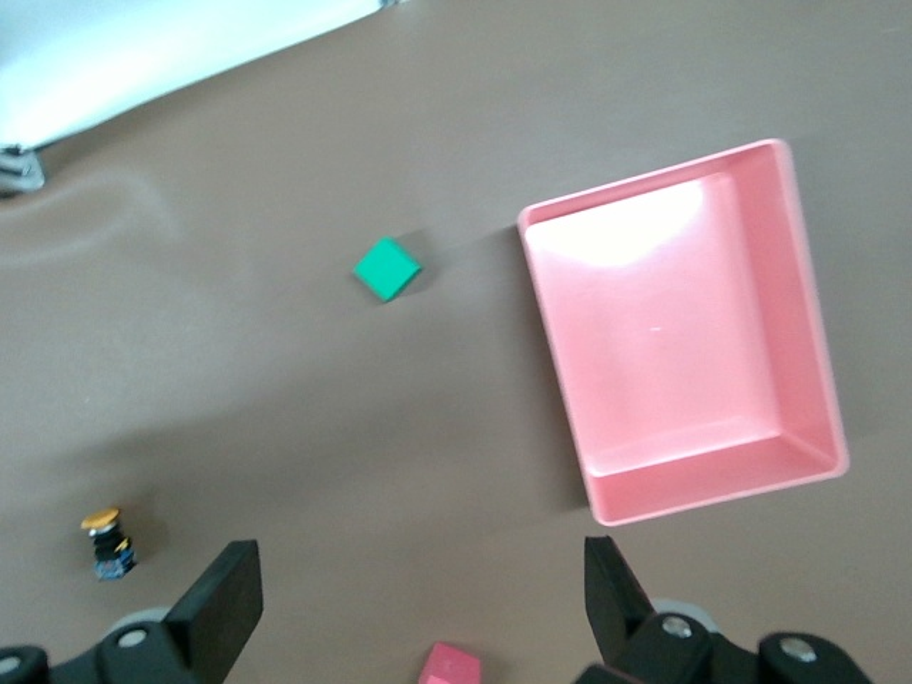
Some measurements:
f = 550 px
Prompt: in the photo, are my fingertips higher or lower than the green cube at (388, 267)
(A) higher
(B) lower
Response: B

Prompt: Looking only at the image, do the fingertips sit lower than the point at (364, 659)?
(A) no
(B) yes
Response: A

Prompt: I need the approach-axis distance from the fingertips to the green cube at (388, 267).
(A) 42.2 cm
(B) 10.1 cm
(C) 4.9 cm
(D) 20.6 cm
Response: A

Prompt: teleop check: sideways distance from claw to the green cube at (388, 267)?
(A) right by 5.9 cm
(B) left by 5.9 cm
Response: B

